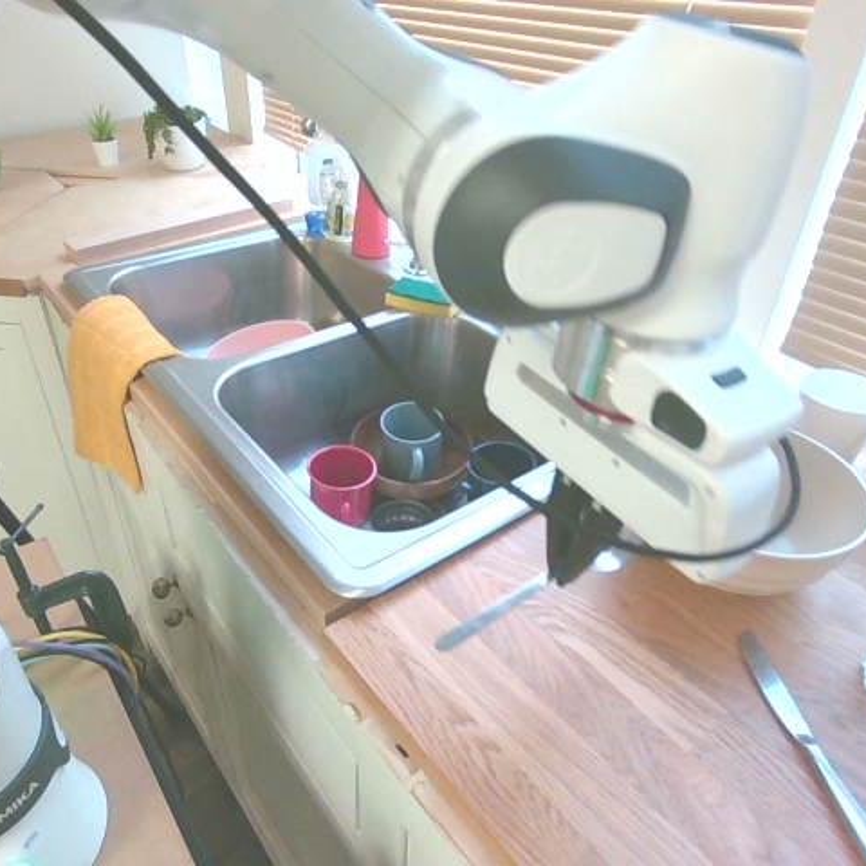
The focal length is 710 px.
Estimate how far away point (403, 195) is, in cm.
33.6
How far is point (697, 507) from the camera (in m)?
0.368
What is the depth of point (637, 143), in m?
0.288
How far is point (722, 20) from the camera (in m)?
0.288
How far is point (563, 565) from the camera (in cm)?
49.2
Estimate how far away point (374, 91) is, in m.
0.359
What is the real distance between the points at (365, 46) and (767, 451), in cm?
28.1
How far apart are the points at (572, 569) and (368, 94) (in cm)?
32.2
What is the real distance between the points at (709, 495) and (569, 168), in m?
0.177
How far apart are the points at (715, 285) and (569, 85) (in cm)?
11.7
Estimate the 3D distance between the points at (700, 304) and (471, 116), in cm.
14.0
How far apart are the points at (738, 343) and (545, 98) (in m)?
0.170
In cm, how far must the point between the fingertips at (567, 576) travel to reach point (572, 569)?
2.8
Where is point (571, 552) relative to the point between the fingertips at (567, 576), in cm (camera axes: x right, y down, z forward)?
-0.6, -2.2, -2.8
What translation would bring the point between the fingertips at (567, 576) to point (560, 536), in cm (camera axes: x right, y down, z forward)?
-1.1, -3.2, -2.3
